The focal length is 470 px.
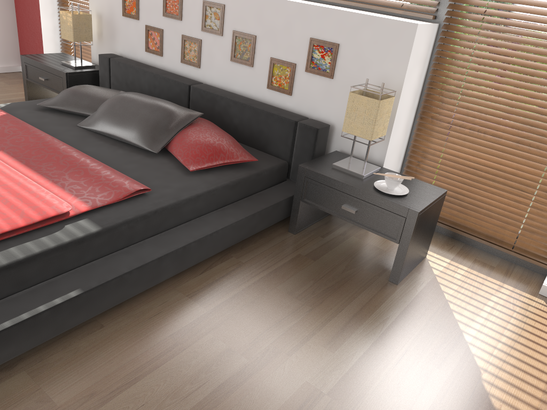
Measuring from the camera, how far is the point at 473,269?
2650 millimetres

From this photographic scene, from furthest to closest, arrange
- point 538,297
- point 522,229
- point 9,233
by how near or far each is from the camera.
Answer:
point 522,229 → point 538,297 → point 9,233

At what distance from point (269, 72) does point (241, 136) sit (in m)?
0.45

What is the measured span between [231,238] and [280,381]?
0.85m

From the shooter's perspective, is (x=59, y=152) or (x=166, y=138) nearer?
(x=59, y=152)

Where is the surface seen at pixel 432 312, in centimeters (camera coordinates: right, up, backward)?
(76, -51, -226)

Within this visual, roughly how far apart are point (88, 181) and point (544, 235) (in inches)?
94.8

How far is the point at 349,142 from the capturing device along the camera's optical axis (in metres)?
2.86

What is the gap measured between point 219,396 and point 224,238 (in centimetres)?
87

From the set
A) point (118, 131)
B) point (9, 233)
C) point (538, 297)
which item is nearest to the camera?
point (9, 233)

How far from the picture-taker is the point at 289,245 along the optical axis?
2634 mm

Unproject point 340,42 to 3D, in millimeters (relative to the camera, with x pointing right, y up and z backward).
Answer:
(384, 931, -2712)

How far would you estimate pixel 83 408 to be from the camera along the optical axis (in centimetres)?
155

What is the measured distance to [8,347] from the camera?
5.23ft

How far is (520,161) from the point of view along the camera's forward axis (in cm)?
257

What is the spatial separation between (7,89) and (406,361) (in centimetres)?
445

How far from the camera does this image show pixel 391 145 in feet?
9.01

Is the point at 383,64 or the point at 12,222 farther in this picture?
the point at 383,64

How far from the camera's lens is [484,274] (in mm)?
2620

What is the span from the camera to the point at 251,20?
304cm

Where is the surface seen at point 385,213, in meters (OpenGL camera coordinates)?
(0.55, -0.04, -2.35)

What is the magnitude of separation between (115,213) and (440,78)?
75.7 inches

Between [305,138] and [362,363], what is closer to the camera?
[362,363]
